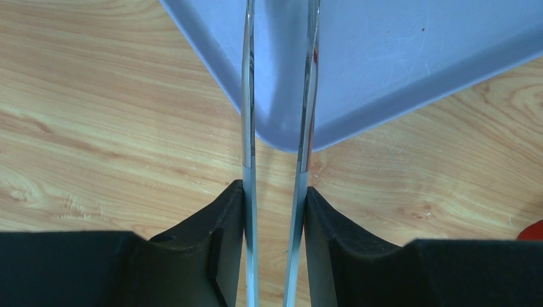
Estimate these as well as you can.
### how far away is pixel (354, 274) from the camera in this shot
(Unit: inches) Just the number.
2.0

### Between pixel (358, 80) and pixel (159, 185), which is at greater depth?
pixel (159, 185)

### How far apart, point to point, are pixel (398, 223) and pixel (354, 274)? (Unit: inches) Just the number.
7.5

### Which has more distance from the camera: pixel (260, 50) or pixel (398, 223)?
pixel (398, 223)

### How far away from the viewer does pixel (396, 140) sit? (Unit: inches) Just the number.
7.1

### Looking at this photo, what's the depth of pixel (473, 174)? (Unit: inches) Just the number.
7.4

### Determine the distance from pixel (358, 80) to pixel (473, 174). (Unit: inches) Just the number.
4.2

